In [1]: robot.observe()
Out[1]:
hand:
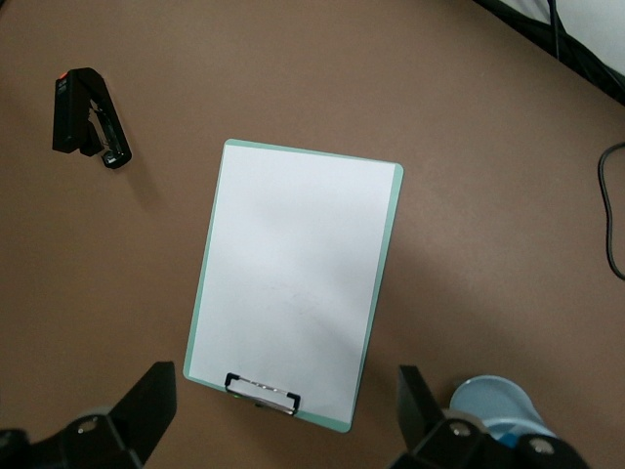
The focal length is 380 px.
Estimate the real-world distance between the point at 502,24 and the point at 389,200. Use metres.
0.215 meters
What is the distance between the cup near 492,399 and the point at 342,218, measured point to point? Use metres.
0.231 meters
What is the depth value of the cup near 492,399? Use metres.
0.339 meters
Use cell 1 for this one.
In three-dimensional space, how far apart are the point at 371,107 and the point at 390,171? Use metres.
0.076 meters
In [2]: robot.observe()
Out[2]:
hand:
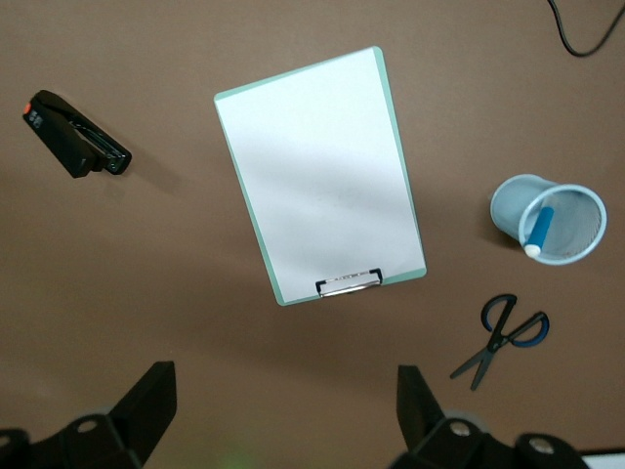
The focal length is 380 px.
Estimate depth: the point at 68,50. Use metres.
0.495 meters
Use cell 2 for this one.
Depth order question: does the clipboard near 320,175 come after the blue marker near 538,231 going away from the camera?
Yep
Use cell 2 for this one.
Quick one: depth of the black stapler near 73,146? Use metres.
0.444 meters
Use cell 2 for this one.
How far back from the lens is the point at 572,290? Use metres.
0.523 meters
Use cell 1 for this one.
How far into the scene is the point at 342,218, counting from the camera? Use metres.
0.431 meters
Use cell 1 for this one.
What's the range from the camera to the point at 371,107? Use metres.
0.425 meters
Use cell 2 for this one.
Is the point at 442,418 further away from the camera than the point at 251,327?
Nope
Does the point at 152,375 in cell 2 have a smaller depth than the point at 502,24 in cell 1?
Yep
